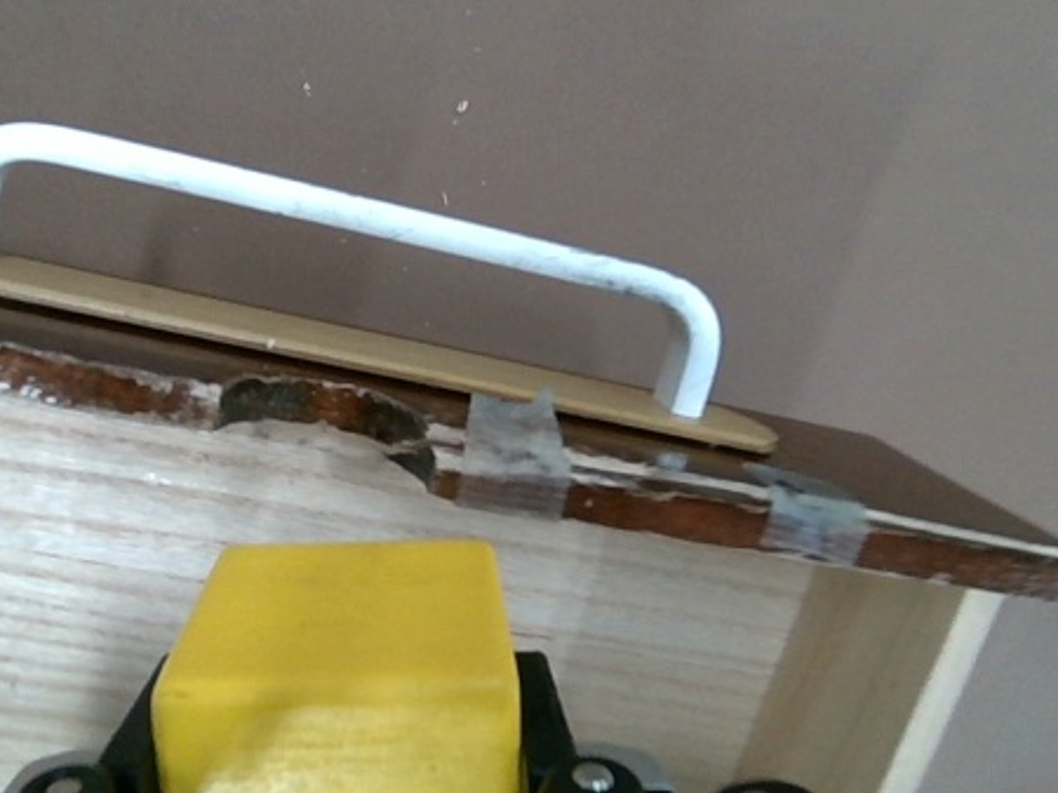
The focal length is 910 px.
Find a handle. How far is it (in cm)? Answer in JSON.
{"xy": [330, 208], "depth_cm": 18.3}
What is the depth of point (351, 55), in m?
0.310
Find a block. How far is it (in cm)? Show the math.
Pixel: (337, 749)
Edge pixels: (154, 740), (520, 730)
Size in the image = sqrt((520 - 154)**2 + (740 - 730)**2) = 366 px
True size ~ 5.0 cm
Depth = focal length * true size / size in the image = 910 * 5.0 / 366 = 12.4 cm
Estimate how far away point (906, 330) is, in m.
0.366
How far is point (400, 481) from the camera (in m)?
0.235
